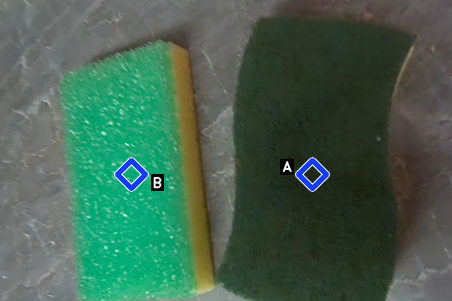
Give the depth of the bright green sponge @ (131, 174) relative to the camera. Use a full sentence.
In this image, the depth of the bright green sponge @ (131, 174) is roughly 18.3 cm.
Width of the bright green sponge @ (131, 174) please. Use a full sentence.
The bright green sponge @ (131, 174) is roughly 7.0 cm across.
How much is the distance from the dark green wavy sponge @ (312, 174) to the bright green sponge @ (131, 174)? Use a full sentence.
Going straight from the dark green wavy sponge @ (312, 174) to the bright green sponge @ (131, 174) covers 9.1 cm.
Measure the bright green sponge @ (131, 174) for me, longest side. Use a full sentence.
The physical length of the bright green sponge @ (131, 174) comes to roughly 11.2 cm.
